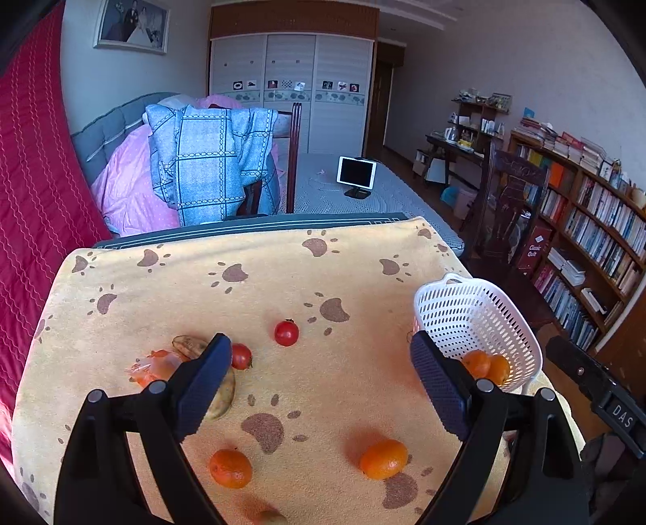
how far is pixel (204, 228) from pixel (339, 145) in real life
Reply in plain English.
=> Estimated: 3.49 m.
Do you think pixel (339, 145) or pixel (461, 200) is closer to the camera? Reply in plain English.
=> Pixel (461, 200).
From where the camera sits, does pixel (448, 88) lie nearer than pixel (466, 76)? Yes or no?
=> No.
